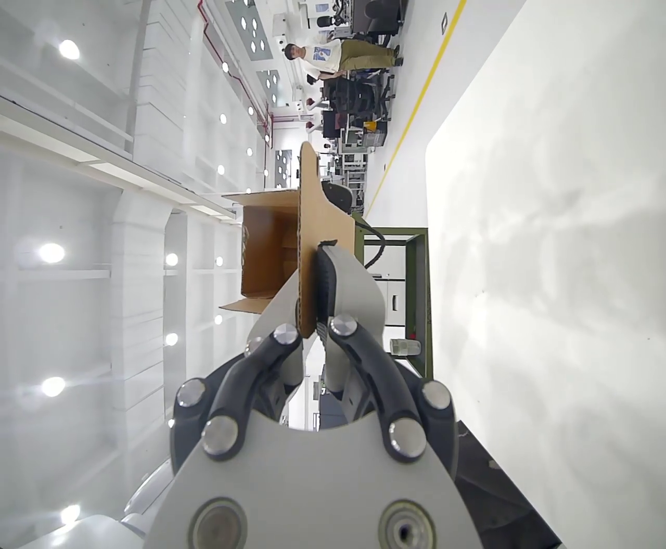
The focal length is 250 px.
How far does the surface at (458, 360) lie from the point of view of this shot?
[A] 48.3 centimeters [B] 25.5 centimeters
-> [A] 48.3 centimeters
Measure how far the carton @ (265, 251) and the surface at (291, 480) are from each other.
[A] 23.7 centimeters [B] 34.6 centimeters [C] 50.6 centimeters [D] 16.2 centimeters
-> [D] 16.2 centimeters
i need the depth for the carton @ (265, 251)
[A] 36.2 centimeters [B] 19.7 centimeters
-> [B] 19.7 centimeters
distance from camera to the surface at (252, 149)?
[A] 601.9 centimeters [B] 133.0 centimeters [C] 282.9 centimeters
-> [A] 601.9 centimeters
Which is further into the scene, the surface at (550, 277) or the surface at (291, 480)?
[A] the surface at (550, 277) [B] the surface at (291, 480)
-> [A] the surface at (550, 277)
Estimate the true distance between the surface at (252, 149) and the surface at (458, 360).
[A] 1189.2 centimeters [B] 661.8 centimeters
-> [B] 661.8 centimeters
